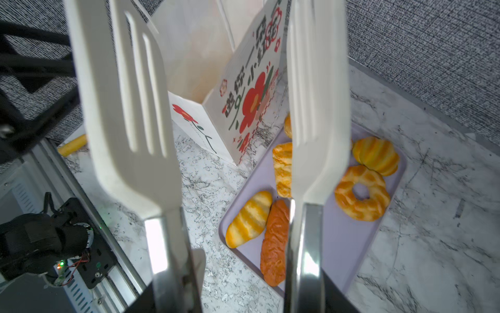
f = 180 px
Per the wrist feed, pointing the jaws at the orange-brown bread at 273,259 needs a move down.
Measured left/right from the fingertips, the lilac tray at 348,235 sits 214 mm right.
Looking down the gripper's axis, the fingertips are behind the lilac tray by 191 mm.
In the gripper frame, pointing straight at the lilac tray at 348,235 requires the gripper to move down.
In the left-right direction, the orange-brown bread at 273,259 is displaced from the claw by 55 mm right.
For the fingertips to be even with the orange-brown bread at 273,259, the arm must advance 151 mm.
